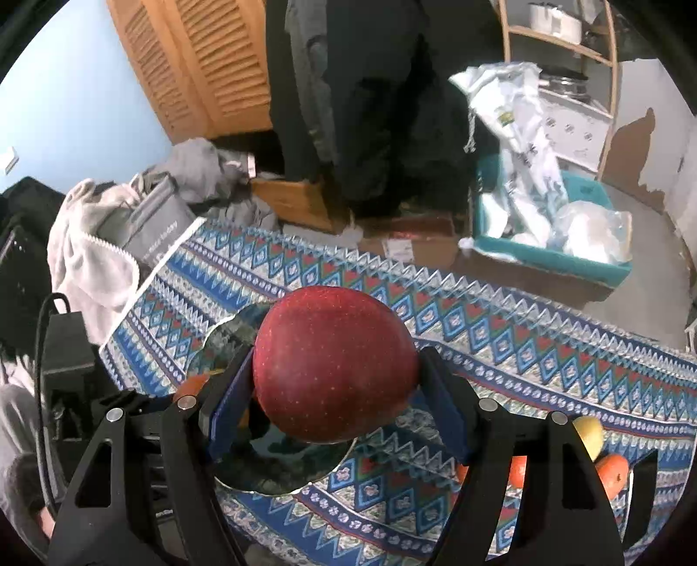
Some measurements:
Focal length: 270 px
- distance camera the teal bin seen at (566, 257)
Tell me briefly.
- Roughly 32.9 centimetres from the viewpoint.
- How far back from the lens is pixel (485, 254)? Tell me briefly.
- Maybe 41.4 centimetres.
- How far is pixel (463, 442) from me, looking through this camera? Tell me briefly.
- Around 6.1 centimetres.
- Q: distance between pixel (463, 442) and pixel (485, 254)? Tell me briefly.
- Just about 42.6 centimetres.
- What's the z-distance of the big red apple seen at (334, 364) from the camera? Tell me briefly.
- Estimated at 9.0 centimetres.
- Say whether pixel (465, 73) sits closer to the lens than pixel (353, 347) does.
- no
